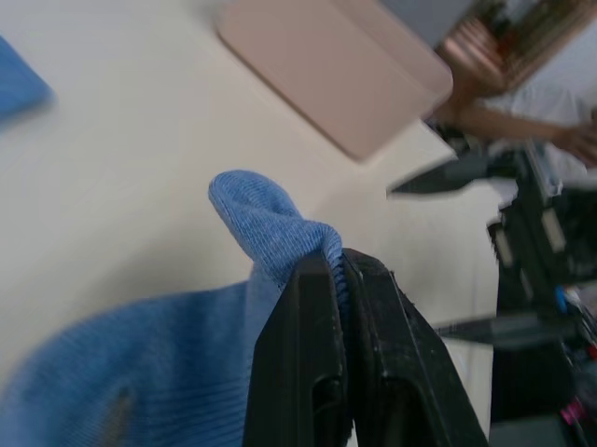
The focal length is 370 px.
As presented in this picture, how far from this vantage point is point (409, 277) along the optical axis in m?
0.323

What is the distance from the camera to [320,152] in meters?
0.387

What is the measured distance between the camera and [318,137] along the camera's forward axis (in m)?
0.400

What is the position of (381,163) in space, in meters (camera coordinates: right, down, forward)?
(0.099, -0.074, 0.445)

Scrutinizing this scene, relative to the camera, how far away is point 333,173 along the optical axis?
1.226ft

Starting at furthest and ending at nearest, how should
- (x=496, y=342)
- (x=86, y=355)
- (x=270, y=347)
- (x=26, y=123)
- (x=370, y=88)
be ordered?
(x=370, y=88) > (x=26, y=123) > (x=496, y=342) > (x=86, y=355) > (x=270, y=347)

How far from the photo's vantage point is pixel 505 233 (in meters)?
0.206

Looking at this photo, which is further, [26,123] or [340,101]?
[340,101]

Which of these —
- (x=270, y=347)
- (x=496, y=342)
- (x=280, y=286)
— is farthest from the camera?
(x=496, y=342)

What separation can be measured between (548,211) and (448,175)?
0.175 feet

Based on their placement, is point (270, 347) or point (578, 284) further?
point (578, 284)

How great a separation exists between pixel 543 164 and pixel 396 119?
18.7cm

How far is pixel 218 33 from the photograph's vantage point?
42.9cm

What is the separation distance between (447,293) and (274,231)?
288mm

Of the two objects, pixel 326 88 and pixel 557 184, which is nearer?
pixel 557 184

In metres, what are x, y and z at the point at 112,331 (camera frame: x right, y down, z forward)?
(-0.073, 0.042, 0.141)

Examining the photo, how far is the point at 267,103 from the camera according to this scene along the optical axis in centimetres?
39.2

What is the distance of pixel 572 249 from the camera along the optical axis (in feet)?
0.582

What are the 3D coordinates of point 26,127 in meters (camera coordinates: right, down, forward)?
(-0.163, -0.058, 0.215)

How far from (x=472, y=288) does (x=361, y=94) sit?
0.733 feet

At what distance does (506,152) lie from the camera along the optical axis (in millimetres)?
200

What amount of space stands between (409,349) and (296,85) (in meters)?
0.360

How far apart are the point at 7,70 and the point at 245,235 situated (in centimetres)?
23.2
